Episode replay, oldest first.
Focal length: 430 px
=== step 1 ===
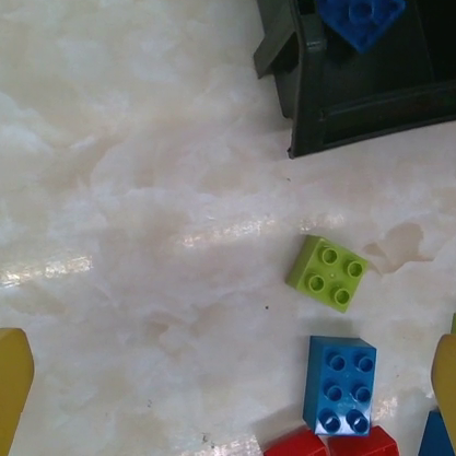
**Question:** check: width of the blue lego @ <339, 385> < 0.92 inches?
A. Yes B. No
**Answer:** B

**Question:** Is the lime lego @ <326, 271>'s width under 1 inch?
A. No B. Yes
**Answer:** A

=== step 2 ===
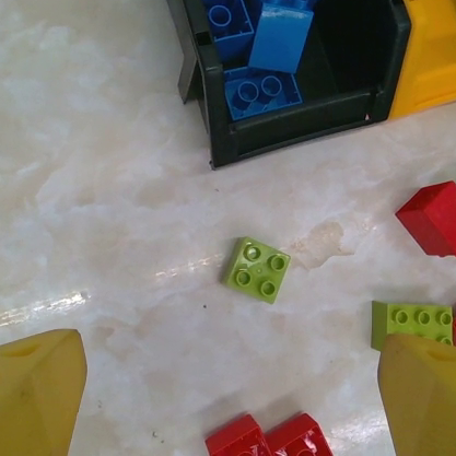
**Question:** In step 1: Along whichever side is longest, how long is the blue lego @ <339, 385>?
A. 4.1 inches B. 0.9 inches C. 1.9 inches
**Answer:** C

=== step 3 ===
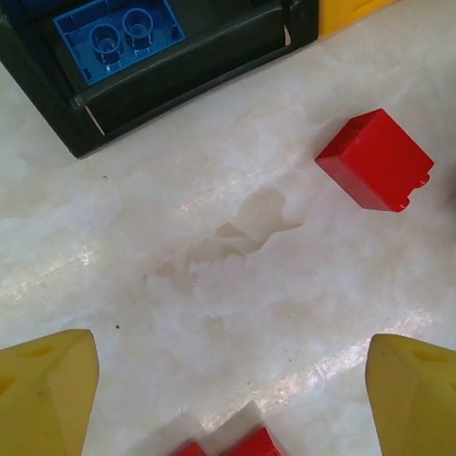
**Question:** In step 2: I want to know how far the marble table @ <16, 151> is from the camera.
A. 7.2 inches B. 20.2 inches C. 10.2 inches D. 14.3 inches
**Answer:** C

